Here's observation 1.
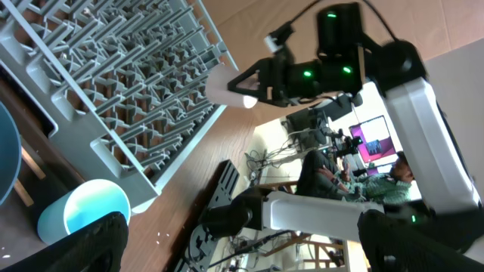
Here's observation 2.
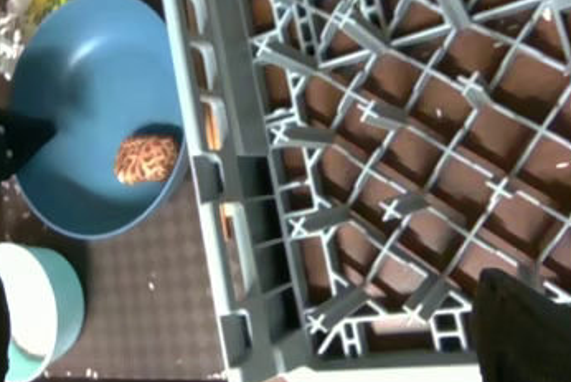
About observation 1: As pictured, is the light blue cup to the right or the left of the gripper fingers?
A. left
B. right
A
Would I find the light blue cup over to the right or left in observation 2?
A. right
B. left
B
